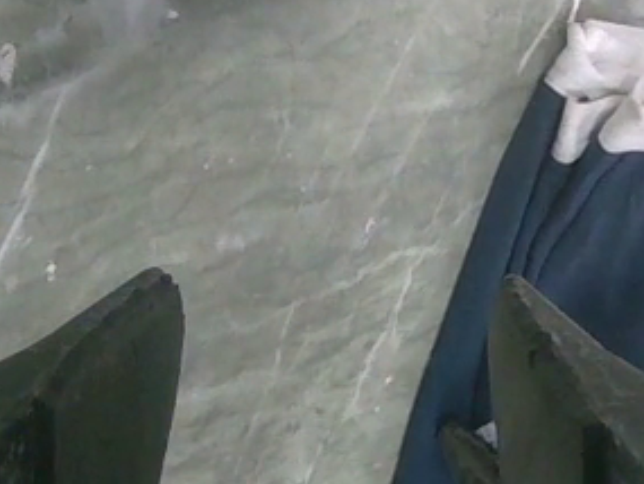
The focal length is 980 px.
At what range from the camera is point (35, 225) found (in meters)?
0.20

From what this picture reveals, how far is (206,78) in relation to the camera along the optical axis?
0.653 ft

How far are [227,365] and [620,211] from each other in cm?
11.0

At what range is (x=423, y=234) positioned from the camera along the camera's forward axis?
249mm

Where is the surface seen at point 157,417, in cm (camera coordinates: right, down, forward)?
(-2.2, 2.3, 13.5)

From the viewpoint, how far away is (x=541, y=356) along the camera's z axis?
0.11 metres

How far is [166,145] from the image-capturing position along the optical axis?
0.664 ft

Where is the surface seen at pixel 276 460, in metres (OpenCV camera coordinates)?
(-0.011, 0.057, 0.262)

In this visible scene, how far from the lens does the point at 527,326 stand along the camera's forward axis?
11.6cm

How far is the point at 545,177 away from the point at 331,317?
0.213 ft

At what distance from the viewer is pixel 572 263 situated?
261 mm

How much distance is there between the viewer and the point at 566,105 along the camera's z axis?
0.782 feet

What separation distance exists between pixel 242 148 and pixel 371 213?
4.2cm

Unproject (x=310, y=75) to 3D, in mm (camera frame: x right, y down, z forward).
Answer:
(-2, -36, 210)

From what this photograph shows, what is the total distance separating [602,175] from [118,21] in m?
0.13

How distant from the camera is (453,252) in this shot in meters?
0.26

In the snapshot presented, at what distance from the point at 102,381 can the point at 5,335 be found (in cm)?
10.6

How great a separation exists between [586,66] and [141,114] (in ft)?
0.36
